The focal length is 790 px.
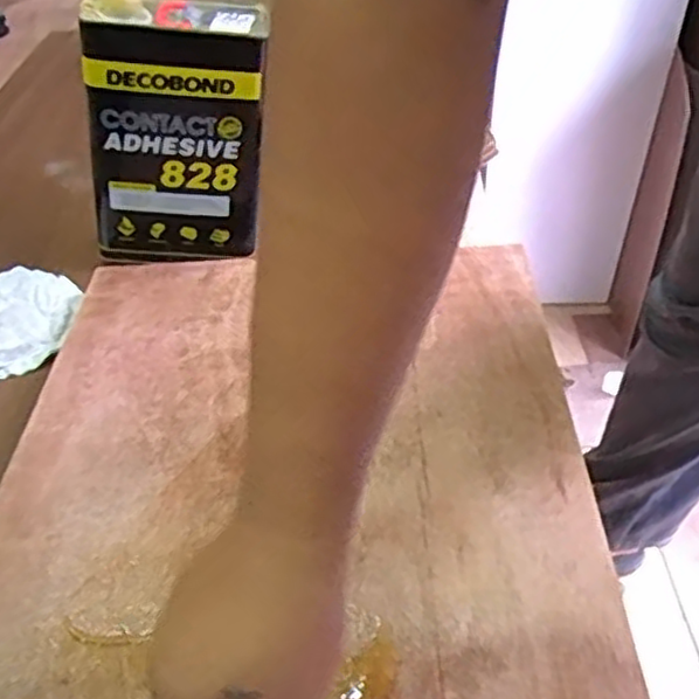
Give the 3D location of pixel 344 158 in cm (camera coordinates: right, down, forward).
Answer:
(-0.2, -7.4, 30.9)

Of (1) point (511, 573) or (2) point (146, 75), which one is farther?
(2) point (146, 75)

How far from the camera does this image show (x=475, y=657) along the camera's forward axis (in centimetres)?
44.5

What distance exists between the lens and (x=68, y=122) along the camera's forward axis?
3.579 ft

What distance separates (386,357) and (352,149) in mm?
82

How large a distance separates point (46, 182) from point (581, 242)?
0.726 metres

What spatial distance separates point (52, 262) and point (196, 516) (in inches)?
18.15

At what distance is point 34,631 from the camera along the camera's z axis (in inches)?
18.56

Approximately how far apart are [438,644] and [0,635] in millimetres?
267

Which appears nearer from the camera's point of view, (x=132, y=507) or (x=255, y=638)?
(x=255, y=638)

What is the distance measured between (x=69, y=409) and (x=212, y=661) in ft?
1.220

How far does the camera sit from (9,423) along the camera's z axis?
2.175ft

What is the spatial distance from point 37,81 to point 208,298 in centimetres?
69.0

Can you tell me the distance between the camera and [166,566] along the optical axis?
0.504m

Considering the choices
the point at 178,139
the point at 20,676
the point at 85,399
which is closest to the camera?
the point at 20,676

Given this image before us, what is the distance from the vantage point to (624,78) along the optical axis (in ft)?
3.338

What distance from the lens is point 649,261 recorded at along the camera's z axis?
110.1 centimetres

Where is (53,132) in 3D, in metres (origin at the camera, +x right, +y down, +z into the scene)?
(-0.408, -0.298, 1.082)

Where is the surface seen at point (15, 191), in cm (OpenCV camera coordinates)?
(-41.5, -19.6, 97.2)

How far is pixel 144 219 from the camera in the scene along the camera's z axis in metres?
0.793

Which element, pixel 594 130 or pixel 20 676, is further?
pixel 594 130

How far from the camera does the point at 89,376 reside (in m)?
0.656

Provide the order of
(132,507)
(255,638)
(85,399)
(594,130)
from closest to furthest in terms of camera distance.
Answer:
1. (255,638)
2. (132,507)
3. (85,399)
4. (594,130)
